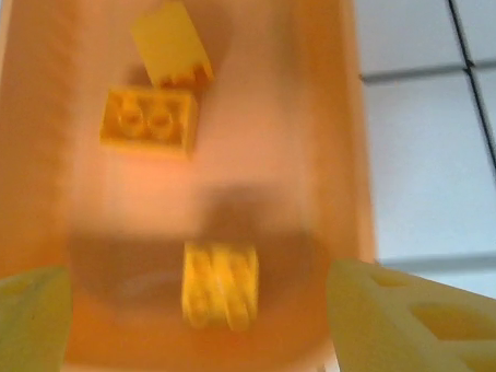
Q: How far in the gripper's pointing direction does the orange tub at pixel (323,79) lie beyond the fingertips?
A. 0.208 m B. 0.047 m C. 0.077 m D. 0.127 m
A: D
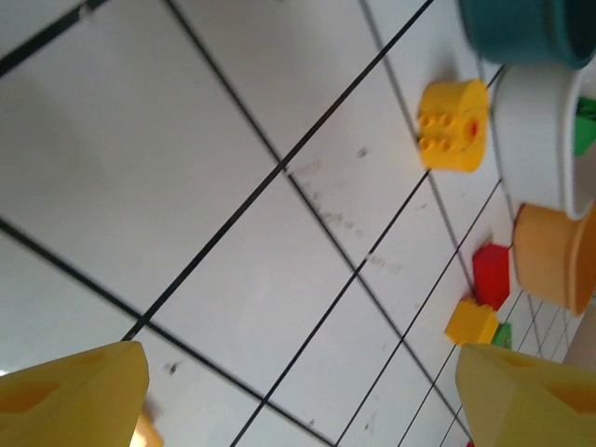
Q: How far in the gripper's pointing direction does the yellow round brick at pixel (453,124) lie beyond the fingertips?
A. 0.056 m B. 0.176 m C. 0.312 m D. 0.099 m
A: B
